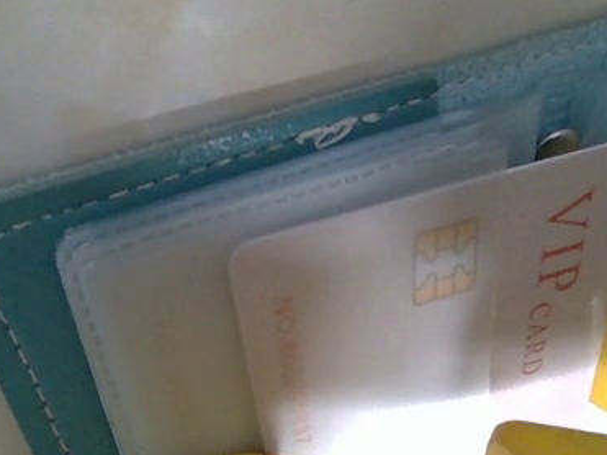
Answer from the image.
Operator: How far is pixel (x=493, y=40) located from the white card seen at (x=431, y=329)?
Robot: About 0.039 meters.
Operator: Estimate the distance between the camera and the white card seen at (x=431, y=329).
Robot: About 0.091 meters.
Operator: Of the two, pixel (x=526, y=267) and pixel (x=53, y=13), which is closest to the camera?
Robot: Pixel (x=53, y=13).
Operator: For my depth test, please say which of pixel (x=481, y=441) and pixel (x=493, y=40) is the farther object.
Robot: Pixel (x=481, y=441).
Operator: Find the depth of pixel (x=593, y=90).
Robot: About 0.089 meters.
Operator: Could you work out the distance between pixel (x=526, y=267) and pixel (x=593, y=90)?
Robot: About 0.025 meters.
